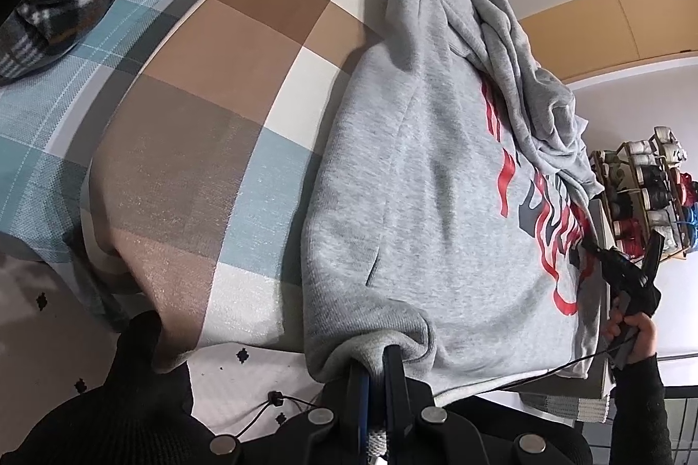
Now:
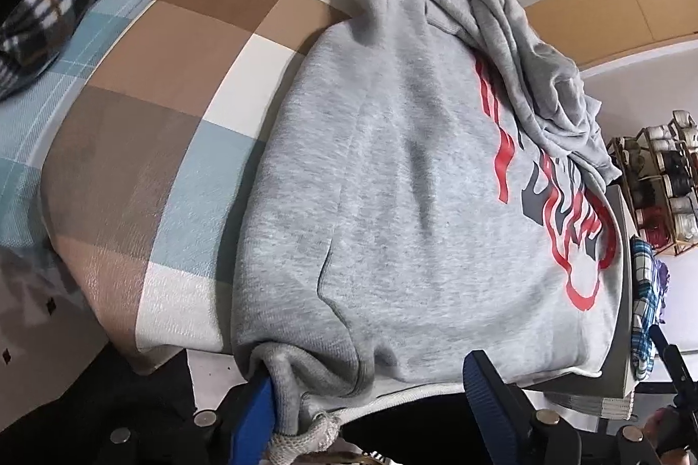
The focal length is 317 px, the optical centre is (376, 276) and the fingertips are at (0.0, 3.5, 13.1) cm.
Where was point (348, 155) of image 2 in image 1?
[389, 172]
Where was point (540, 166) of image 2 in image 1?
[535, 183]
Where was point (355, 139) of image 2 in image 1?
[394, 157]
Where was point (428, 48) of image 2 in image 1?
[450, 74]
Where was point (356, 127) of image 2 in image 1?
[395, 146]
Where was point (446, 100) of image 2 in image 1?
[463, 124]
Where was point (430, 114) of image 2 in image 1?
[451, 137]
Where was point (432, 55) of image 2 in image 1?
[453, 81]
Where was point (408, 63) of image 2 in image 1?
[433, 88]
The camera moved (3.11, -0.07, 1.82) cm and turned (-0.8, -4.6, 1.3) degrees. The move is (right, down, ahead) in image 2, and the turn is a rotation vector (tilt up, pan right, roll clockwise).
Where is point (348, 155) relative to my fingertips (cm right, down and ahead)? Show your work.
In image 1: (389, 172)
Lens distortion: small
Corrected for the turn = (389, 172) rotated by (0.8, 4.6, -1.3) degrees = (412, 166)
Shift in x = 412 - 348 = 64 px
Pixels from centre = 412 - 376 = 36 px
Depth = (focal length * move right - pixels from centre * move ahead) / shift = (317 * 3.11 - 36 * 1.82) / 64 = (985.87 - 65.52) / 64 = 920.35 / 64 = 14.4 cm
Right of the camera ~ -1.4 cm
Down from the camera ~ -5.8 cm
From the fingertips = (right, down, depth) - fingertips = (-1.4, -5.8, 14.4) - (0.0, 3.5, 13.1) = (-1.4, -9.3, 1.3) cm
Between the fingers? no
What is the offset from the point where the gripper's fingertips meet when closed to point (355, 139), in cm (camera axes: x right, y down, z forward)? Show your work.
In image 1: (394, 157)
Lens distortion: small
Corrected for the turn = (394, 157) rotated by (0.8, 4.6, -1.3) degrees = (417, 150)
Shift in x = 417 - 355 = 62 px
Pixels from centre = 417 - 376 = 41 px
Depth = (focal length * move right - pixels from centre * move ahead) / shift = (317 * 3.11 - 41 * 1.82) / 62 = (985.87 - 74.62) / 62 = 911.25 / 62 = 14.7 cm
Right of the camera ~ -1.0 cm
Down from the camera ~ -6.8 cm
From the fingertips = (right, down, depth) - fingertips = (-1.0, -6.8, 14.7) - (0.0, 3.5, 13.1) = (-1.0, -10.3, 1.6) cm
Between the fingers? no
